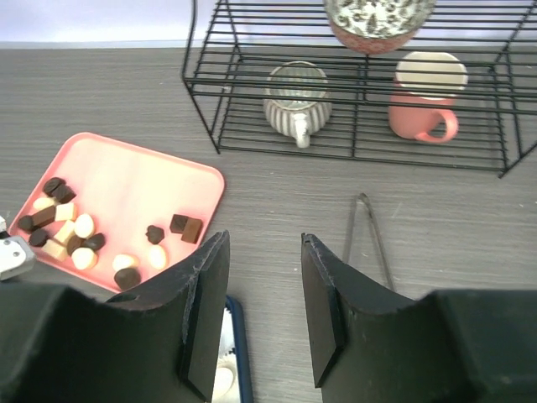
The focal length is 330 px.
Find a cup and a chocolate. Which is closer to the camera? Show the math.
Cup: at (428, 71), depth ≈ 40.3 cm
Chocolate: at (127, 279), depth ≈ 44.8 cm
Depths: 40.3 < 44.8
Closer to the camera: cup
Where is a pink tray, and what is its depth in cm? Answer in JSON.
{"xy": [131, 186], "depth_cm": 52.8}
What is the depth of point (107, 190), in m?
0.531
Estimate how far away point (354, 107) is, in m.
0.538
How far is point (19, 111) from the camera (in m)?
0.627
